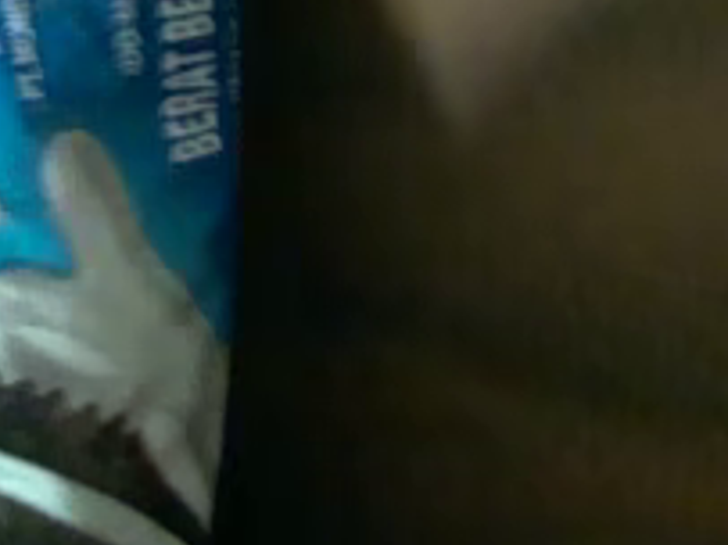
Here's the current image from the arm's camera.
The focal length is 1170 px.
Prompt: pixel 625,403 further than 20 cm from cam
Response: No

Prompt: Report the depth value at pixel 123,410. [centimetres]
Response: Roughly 6.1 cm

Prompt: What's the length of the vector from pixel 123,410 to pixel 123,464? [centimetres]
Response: Roughly 0.3 cm

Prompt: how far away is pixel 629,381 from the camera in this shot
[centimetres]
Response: Roughly 6.7 cm

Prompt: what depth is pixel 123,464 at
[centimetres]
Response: Roughly 6.1 cm

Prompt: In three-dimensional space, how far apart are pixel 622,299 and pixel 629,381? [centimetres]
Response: Roughly 0.5 cm

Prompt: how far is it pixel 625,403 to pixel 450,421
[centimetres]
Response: Roughly 1.1 cm

